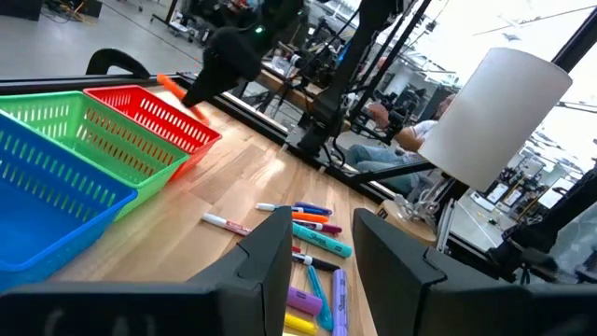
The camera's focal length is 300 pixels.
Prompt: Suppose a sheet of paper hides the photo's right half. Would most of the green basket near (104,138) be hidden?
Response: no

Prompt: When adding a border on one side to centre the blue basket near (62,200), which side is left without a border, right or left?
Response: right

